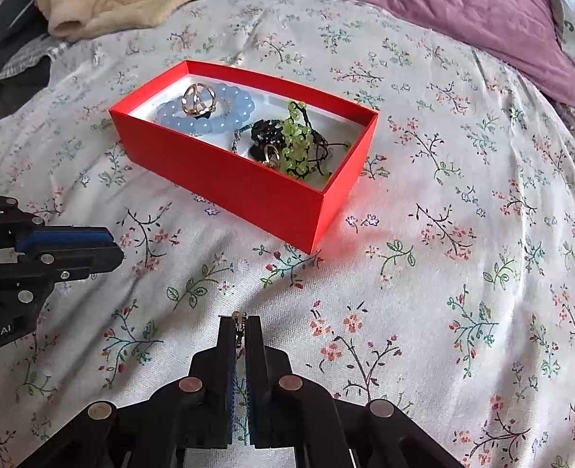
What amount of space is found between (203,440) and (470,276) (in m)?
0.190

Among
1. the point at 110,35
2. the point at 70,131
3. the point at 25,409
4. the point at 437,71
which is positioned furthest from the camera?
the point at 110,35

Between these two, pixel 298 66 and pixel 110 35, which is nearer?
pixel 298 66

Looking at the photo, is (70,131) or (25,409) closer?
(25,409)

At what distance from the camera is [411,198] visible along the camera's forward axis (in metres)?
0.214

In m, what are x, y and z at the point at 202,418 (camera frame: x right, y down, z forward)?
(-0.021, 0.049, 0.064)

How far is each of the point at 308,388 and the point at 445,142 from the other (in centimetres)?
26.6

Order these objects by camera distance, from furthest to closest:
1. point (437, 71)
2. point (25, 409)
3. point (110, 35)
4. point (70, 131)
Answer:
point (110, 35), point (437, 71), point (70, 131), point (25, 409)

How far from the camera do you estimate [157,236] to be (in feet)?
0.618

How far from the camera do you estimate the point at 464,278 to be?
17.3cm

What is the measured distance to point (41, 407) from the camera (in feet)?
0.360

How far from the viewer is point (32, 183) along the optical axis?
21.2 centimetres

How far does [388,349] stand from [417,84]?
30.0cm

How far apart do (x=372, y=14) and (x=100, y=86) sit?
43.0 centimetres

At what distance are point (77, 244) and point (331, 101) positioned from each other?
0.624ft

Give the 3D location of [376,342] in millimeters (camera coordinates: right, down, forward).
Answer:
(52, 60, 153)

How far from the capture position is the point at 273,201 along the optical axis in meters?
0.167

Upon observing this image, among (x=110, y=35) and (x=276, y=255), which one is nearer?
(x=276, y=255)

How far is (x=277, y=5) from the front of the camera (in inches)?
14.36

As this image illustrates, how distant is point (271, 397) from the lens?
0.072 meters

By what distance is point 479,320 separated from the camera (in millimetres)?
158

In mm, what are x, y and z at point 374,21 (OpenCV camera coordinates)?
(144, -317, 344)

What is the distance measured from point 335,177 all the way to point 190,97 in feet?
0.448
